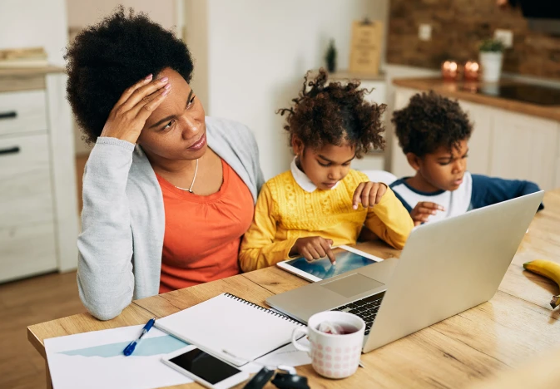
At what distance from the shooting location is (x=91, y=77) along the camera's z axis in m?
1.43

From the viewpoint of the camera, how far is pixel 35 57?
3184 millimetres

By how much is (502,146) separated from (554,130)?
0.33 metres

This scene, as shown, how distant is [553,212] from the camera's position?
6.23 feet

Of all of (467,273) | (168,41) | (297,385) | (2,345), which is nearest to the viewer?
(297,385)

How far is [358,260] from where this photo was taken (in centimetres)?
153

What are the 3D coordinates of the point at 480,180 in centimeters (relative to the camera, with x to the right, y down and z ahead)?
(61, -4, 199)

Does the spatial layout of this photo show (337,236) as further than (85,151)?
No

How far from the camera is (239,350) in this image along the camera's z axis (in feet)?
3.60

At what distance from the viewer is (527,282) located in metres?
1.44

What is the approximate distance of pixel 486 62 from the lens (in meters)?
3.95

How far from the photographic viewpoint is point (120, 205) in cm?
133

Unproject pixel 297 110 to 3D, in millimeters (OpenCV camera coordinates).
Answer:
(45, -219, 1697)

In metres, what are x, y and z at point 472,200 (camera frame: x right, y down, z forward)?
(0.58, 0.02, 1.97)

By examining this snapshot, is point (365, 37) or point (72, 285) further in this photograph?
point (365, 37)

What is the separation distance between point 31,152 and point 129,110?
6.62 feet

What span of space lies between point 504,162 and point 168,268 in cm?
231

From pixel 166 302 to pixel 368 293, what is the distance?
1.33ft

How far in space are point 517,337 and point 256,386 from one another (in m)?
0.51

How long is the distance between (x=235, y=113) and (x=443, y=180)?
2.78m

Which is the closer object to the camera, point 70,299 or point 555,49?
point 70,299

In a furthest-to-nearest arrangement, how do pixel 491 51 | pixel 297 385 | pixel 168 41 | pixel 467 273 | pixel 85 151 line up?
pixel 85 151 > pixel 491 51 > pixel 168 41 > pixel 467 273 > pixel 297 385

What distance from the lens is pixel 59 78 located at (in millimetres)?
3174
